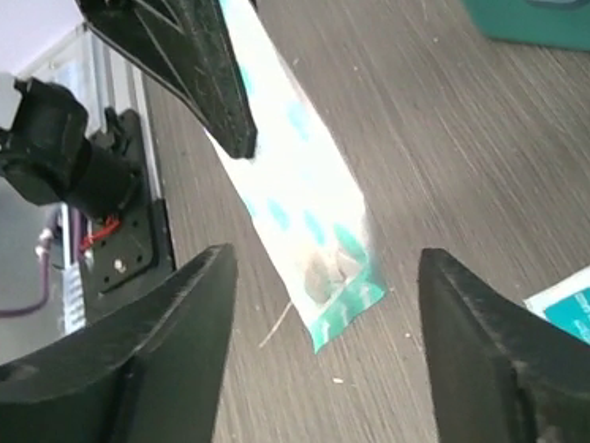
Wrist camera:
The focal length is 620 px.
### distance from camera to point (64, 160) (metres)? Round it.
0.52 m.

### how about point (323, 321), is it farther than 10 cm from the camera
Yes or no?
Yes.

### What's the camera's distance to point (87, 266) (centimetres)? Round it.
60 cm.

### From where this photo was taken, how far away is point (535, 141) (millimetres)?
413 mm.

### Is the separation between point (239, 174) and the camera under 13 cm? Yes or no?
No.

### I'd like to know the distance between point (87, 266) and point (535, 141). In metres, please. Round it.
0.42 m.

